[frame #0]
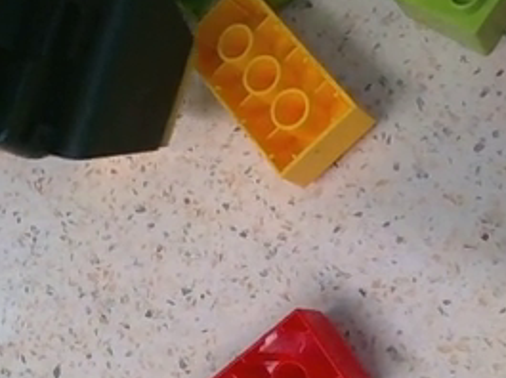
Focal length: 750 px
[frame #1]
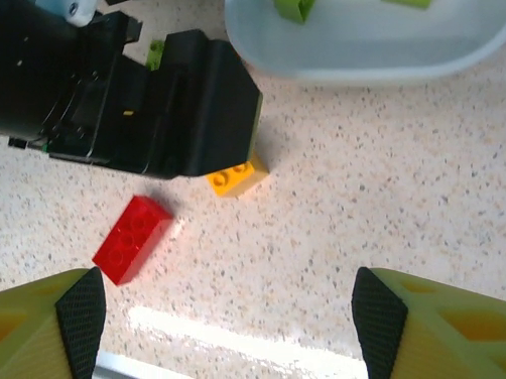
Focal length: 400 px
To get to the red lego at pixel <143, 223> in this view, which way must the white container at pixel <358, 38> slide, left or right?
Left
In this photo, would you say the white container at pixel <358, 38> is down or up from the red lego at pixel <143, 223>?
Up
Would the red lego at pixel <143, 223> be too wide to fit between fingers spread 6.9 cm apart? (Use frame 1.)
Nope
